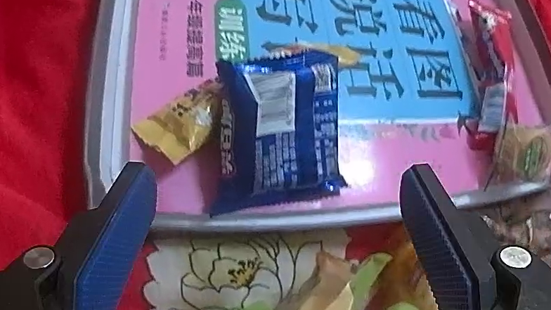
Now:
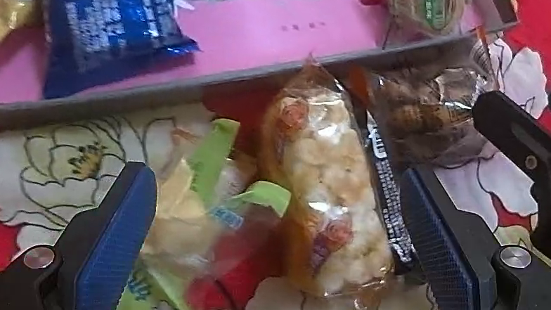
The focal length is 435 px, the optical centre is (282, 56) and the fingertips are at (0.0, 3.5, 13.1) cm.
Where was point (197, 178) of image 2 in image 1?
[355, 300]
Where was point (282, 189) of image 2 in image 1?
[416, 309]
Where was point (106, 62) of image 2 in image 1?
[274, 191]
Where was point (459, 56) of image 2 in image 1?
[544, 201]
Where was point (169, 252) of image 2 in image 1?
out of view
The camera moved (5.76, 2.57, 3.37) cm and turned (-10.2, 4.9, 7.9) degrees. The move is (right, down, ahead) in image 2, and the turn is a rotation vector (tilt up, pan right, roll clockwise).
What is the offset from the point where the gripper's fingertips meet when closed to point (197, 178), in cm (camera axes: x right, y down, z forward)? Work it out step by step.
Match in image 1: (355, 300)
Lens distortion: too large to triangulate
Depth by eye ≈ 14.6 cm
Right of the camera ≈ -3.0 cm
Down from the camera ≈ 4.3 cm
Offset = (right, down, depth) − fingertips = (-3.0, 4.3, 14.6) − (0.0, 3.5, 13.1) = (-3.0, 0.8, 1.5) cm
If I closed now, would that point be between the fingertips? maybe
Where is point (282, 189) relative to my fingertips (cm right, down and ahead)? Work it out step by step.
Match in image 1: (416, 309)
Lens distortion: too large to triangulate
Depth by eye ≈ 14.9 cm
Right of the camera = (x − centre x) × depth ÷ focal length = (282 − 282) × 14.9 ÷ 435 = 0.0 cm
Down from the camera = (y − centre y) × depth ÷ focal length = (189 − 56) × 14.9 ÷ 435 = 4.6 cm
Offset = (right, down, depth) − fingertips = (0.0, 4.6, 14.9) − (0.0, 3.5, 13.1) = (0.0, 1.1, 1.8) cm
If I closed now, would that point be between the fingertips? maybe
